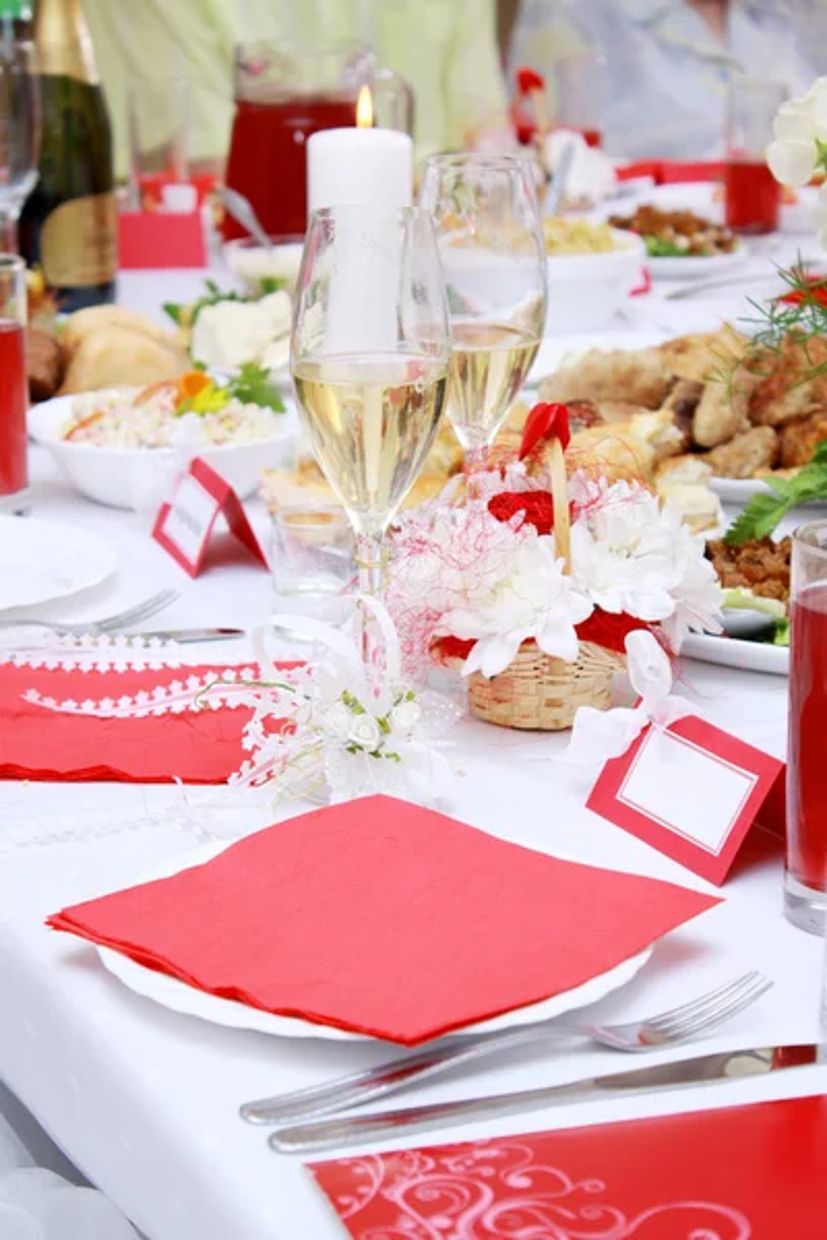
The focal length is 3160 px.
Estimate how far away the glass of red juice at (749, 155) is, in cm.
339.8
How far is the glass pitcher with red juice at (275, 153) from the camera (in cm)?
275.9
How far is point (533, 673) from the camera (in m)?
1.420
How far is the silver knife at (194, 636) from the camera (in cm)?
155.9
